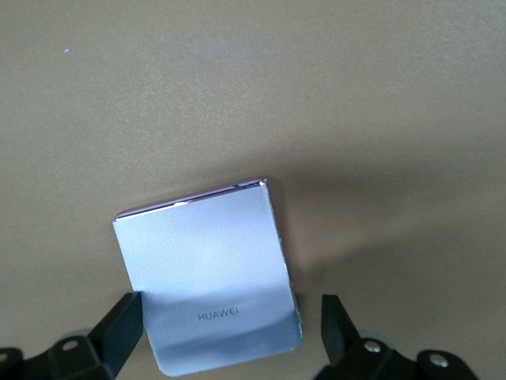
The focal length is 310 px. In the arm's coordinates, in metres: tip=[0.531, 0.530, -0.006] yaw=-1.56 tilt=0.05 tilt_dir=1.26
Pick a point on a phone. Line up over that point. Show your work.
Phone: pixel (209, 277)
Going straight down, the gripper lands at: (234, 302)
Error right in the picture ≈ -0.010 m
Error up in the picture ≈ 0.020 m
Picture right, in the arm's axes = (cos(yaw), sin(yaw)) = (cos(-1.56), sin(-1.56)) = (0.011, -1.000)
Picture up, in the arm's axes = (-sin(yaw), cos(yaw)) = (1.000, 0.011)
Move = error right · picture right + error up · picture up = -0.010 · (0.011, -1.000) + 0.020 · (1.000, 0.011) = (0.020, 0.010) m
Target = tip + move = (0.531, 0.530) + (0.020, 0.010) = (0.551, 0.540) m
Distance to move = √(0.020² + 0.010²) = 0.022 m
Lined up before the move (within 0.02 m)? 0.022 ≥ 0.02, so no
